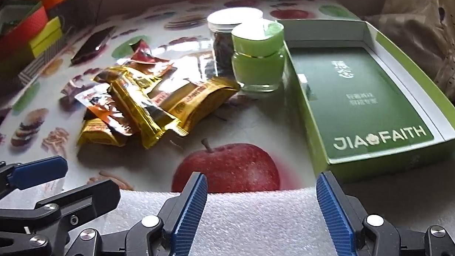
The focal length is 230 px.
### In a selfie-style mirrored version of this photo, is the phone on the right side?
yes

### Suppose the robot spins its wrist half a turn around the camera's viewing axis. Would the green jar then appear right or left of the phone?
left

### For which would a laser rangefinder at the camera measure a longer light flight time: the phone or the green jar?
the phone

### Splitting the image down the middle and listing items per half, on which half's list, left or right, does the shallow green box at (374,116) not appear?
left

